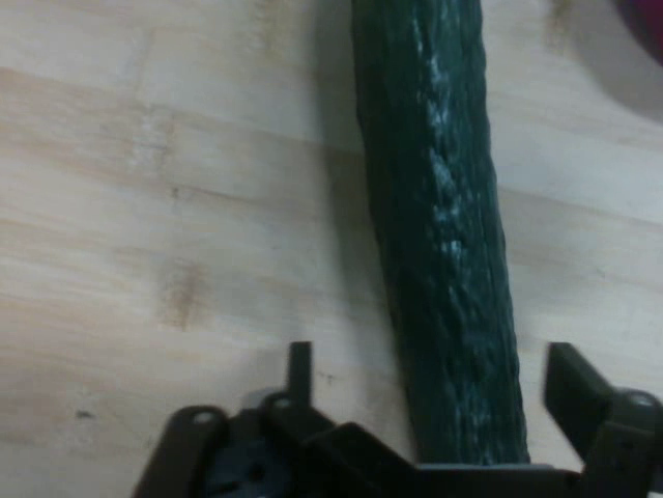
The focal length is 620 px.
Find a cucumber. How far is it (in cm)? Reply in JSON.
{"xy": [420, 56], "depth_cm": 17.2}
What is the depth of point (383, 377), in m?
0.212
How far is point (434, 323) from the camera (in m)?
0.179
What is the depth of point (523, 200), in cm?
21.5
